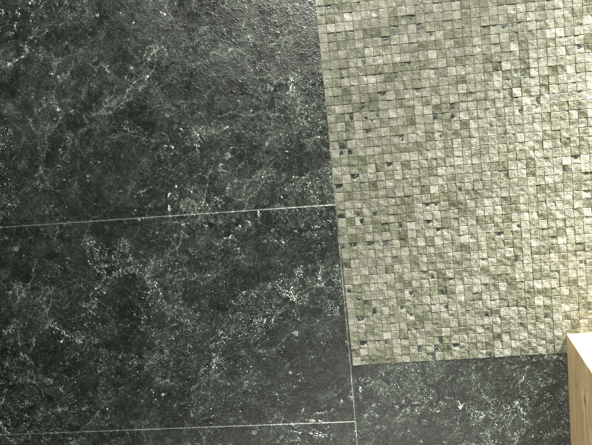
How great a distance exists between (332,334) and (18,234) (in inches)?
32.5

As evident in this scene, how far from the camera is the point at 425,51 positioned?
1.29 metres

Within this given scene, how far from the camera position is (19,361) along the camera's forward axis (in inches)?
65.2

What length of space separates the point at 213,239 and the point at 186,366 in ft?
1.11

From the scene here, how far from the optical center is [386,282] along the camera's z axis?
1.40 meters

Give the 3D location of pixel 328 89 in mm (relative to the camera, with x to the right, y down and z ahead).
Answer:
(76, -308, 1358)

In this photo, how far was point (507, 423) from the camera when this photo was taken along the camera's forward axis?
1.39 metres

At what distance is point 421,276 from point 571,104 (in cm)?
53

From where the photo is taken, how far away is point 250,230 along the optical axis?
1.46m

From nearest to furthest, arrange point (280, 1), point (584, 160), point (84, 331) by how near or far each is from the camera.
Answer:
point (584, 160), point (280, 1), point (84, 331)

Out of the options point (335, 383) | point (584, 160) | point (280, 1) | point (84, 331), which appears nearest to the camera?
point (584, 160)

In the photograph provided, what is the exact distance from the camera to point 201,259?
4.92 feet

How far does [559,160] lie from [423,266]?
40 cm

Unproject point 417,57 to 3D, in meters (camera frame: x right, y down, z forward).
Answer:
(0.27, -0.38, 1.30)

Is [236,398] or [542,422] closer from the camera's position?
[542,422]

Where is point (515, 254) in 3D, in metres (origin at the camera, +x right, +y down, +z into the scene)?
(0.51, 0.08, 1.32)

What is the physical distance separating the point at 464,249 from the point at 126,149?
33.4 inches

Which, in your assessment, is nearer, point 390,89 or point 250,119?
point 390,89

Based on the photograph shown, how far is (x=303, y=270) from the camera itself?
1446 millimetres

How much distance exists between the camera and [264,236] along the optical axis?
1.45m

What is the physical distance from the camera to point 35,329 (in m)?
1.63

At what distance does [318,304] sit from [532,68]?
749mm
